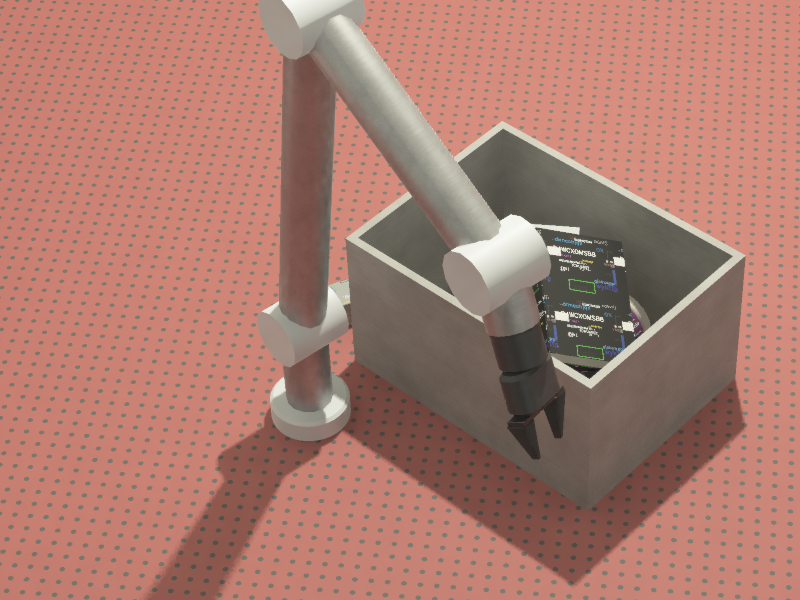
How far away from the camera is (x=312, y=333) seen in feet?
9.614

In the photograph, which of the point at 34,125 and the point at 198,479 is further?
the point at 34,125

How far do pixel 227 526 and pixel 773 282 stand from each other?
2.716 ft

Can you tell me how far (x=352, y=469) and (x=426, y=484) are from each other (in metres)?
0.098

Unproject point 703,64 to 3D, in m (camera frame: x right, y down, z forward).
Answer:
(0.455, -0.353, 3.562)

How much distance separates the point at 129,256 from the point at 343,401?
44.5 centimetres

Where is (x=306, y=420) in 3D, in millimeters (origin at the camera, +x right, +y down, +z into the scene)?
(-119, 153, 3026)

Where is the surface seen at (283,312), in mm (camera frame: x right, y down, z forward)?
(-143, 15, 2922)

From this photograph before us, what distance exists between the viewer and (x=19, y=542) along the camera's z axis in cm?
294.6

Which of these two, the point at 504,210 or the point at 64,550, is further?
the point at 504,210

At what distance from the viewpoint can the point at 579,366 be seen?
294.3 centimetres

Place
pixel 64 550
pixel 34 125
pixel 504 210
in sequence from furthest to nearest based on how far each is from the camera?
pixel 34 125 → pixel 504 210 → pixel 64 550

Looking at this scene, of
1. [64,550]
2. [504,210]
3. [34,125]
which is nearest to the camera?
[64,550]

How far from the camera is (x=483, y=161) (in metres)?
3.137

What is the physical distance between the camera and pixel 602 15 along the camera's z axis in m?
3.657

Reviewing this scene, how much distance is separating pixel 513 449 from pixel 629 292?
0.295m

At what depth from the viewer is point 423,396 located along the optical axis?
307.4 centimetres

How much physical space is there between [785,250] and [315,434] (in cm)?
71.9

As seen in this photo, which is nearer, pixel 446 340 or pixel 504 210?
pixel 446 340

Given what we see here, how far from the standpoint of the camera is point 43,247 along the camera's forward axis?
3.331 metres

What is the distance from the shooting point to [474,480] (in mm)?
2989

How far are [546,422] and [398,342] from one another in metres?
0.249

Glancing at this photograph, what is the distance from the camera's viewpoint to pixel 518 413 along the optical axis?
2.559m
